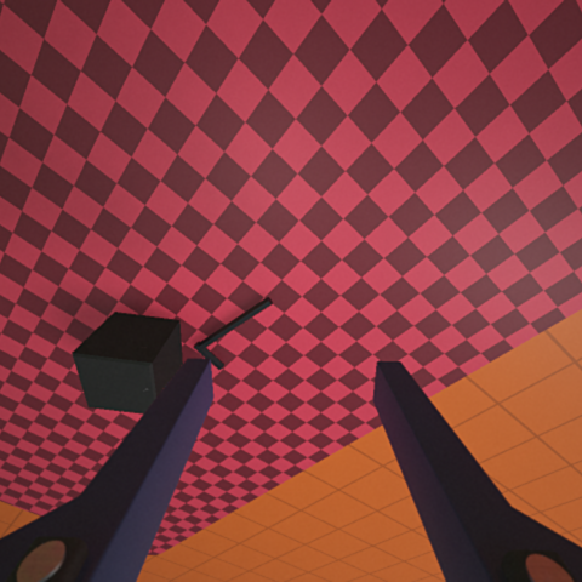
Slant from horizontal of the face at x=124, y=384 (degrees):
0°
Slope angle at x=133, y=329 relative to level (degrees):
90°
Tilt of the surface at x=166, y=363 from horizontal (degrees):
90°
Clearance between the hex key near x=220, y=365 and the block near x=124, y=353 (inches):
0.3 inches
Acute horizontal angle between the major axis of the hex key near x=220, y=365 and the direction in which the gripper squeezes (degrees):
37°
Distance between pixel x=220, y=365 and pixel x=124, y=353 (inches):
2.1 inches
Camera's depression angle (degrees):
61°
